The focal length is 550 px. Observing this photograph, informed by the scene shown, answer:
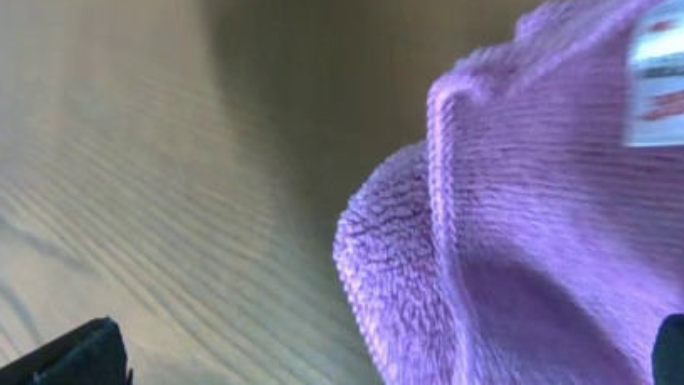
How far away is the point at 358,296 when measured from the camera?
14.0 cm

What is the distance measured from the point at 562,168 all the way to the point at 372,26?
0.10 metres

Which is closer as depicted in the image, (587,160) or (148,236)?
(587,160)

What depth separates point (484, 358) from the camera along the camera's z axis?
0.12m

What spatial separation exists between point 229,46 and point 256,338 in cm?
12.2

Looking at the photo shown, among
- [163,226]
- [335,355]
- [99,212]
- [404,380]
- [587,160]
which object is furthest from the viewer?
[99,212]

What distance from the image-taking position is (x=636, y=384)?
0.11 metres

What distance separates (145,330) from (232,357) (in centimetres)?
6.2

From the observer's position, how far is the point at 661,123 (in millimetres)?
107

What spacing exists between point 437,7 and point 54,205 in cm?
26.1

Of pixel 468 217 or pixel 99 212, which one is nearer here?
pixel 468 217

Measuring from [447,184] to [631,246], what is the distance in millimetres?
41

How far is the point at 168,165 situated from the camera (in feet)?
0.85

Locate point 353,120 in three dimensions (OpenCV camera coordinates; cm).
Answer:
(0.5, -2.6, 19.2)

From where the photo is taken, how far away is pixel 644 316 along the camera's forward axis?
112 millimetres

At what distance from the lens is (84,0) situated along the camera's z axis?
31.0 cm

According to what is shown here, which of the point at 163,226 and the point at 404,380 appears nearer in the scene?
the point at 404,380

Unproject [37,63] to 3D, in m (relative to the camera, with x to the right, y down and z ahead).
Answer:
(-0.187, -0.080, 0.345)

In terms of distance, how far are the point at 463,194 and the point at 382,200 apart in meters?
0.02

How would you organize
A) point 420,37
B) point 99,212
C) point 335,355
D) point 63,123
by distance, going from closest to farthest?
point 420,37 < point 335,355 < point 99,212 < point 63,123

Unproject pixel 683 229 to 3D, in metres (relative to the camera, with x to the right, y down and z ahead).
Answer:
(0.069, 0.008, 0.106)

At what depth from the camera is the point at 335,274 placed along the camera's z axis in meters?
0.20

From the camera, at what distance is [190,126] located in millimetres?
250
